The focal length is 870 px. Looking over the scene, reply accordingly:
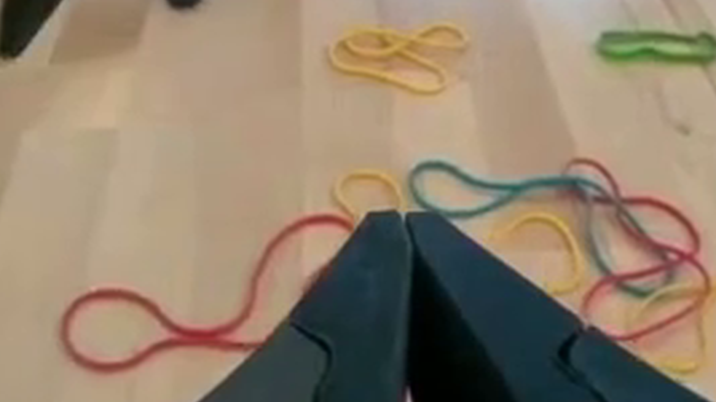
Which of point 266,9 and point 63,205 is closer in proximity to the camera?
point 63,205

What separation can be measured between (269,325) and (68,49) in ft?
0.722

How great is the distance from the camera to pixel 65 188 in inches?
15.93

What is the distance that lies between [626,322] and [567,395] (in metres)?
0.334

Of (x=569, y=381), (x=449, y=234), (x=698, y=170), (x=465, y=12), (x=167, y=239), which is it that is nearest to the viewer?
(x=569, y=381)

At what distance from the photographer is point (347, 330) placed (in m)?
0.075

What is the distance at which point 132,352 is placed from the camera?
0.349 meters

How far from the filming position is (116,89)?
45.8 centimetres

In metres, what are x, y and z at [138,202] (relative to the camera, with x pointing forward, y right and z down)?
(0.404, -0.104, 0.000)

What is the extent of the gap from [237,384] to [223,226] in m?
0.337

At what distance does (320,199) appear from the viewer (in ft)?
1.367

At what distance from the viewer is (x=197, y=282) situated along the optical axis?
375 millimetres

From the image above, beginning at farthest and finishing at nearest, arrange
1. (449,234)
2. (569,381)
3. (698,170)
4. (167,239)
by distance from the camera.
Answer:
(698,170)
(167,239)
(449,234)
(569,381)

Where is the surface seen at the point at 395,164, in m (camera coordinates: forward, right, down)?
(0.438, 0.018, -0.019)

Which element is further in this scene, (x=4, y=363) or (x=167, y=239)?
(x=167, y=239)

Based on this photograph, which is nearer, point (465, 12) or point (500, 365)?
point (500, 365)

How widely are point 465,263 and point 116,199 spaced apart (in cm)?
33.7

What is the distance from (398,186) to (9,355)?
0.628 ft

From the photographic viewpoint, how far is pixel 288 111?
45.9cm

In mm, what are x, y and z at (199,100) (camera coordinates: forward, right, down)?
(459, -86, -54)

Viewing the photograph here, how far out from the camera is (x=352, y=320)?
77mm

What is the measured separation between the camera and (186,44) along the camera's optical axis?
493 mm
